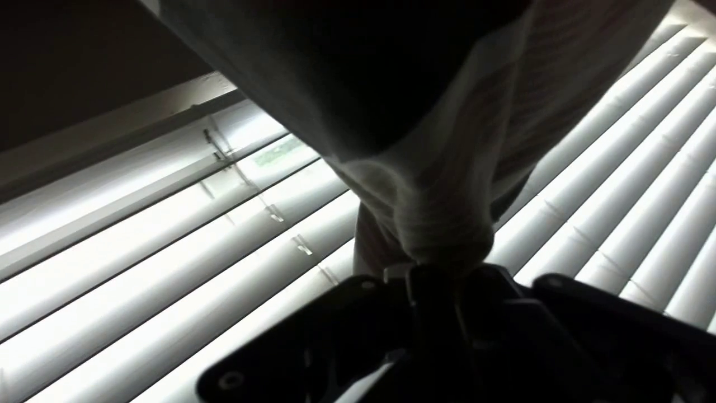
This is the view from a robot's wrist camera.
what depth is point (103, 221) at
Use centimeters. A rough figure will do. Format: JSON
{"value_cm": 37}
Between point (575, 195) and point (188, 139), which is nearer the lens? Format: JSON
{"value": "point (188, 139)"}
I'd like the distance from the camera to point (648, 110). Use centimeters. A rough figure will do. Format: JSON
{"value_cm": 62}
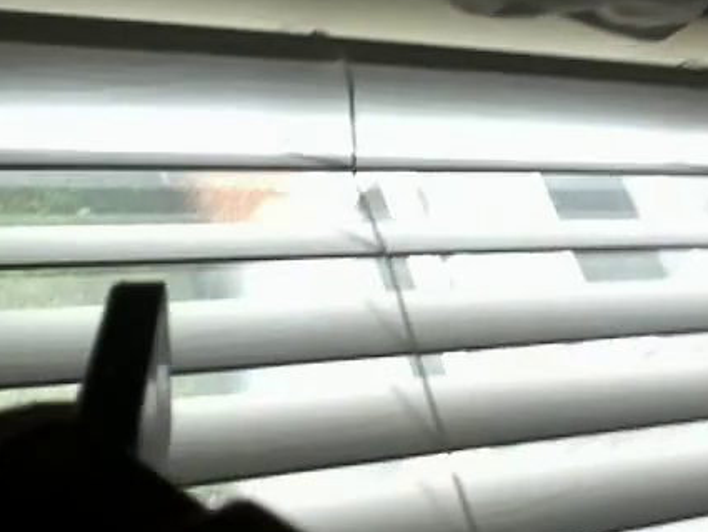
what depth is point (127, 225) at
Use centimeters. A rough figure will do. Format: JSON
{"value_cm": 48}
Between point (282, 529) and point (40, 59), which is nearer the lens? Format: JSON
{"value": "point (282, 529)"}
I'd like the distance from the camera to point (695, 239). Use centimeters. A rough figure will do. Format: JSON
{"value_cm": 65}
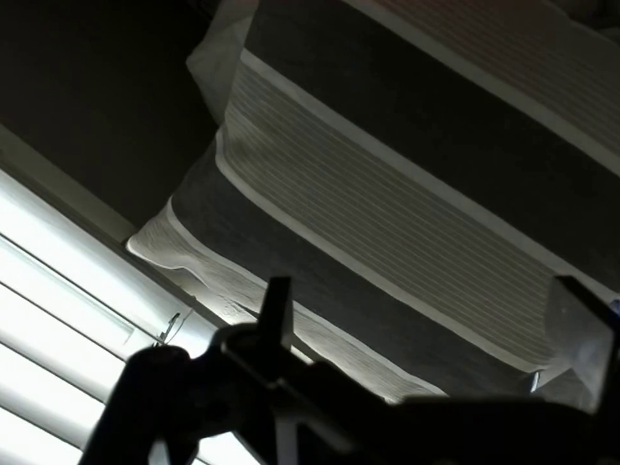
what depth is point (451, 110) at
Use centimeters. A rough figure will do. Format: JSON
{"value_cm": 30}
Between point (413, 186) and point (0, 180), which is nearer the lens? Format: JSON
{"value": "point (413, 186)"}
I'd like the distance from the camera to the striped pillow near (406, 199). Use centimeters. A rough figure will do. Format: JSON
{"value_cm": 34}
